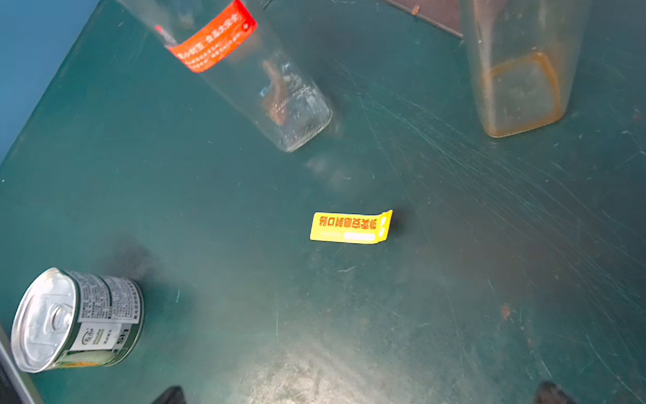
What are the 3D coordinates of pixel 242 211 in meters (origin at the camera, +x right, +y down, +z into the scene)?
(-0.072, 0.008, 0.346)

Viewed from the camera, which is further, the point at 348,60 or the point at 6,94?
the point at 6,94

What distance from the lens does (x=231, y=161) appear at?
37.1 centimetres

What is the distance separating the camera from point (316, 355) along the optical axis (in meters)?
0.274

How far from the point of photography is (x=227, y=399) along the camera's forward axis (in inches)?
11.75

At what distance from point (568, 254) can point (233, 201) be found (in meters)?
0.272

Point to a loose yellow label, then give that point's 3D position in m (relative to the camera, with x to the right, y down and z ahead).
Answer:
[351,227], at (0.023, 0.018, 0.287)

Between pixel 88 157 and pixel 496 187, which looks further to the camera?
pixel 88 157

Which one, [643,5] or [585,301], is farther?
[643,5]

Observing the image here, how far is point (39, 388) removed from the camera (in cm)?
40.5

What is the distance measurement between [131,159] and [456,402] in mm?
408

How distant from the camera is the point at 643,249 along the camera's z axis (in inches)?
7.84

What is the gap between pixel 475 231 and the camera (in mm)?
245

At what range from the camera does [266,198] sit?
0.338 meters

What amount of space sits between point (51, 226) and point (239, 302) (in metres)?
0.311

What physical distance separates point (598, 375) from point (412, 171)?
16.4cm

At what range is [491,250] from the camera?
0.778 feet

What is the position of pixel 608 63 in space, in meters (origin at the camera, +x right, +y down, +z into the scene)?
(0.193, -0.087, 0.235)
